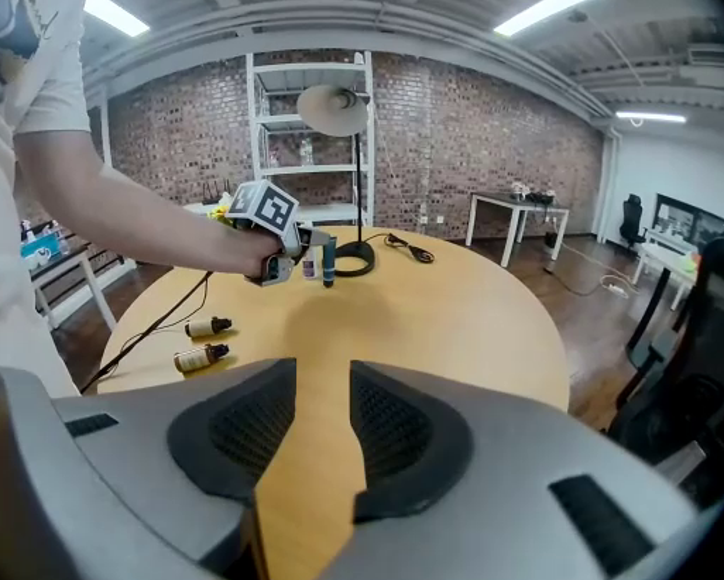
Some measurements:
Q: Give the pixel coordinates of a slim dark bottle.
A: (x=326, y=258)
